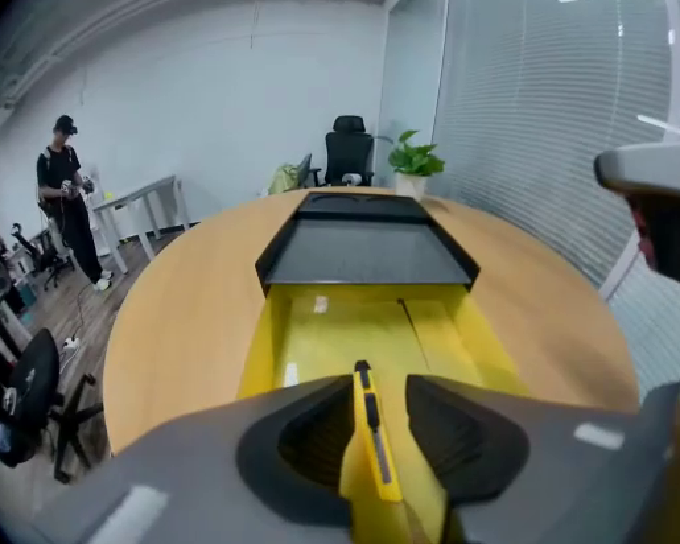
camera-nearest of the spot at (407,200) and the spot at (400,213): The spot at (400,213).
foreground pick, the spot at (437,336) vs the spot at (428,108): The spot at (437,336).
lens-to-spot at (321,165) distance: 219.6 cm.
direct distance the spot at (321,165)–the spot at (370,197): 216.6 cm.
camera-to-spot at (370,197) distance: 35.3 cm.
